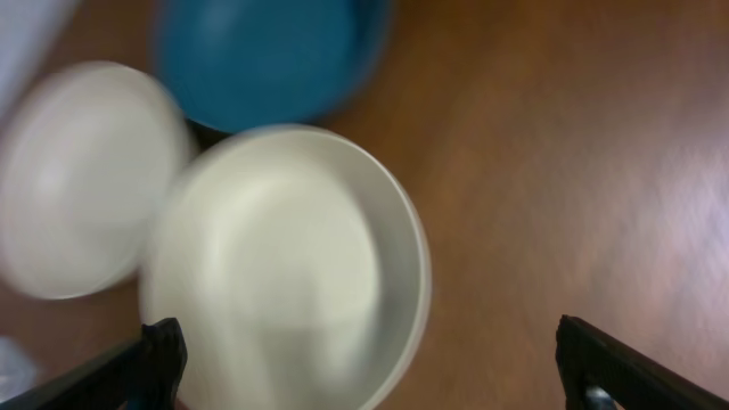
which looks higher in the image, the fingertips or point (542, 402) The fingertips.
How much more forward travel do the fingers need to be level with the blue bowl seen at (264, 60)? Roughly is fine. About 28 centimeters.
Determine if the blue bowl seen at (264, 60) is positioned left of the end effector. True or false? true
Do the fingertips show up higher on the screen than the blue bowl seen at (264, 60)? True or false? False.
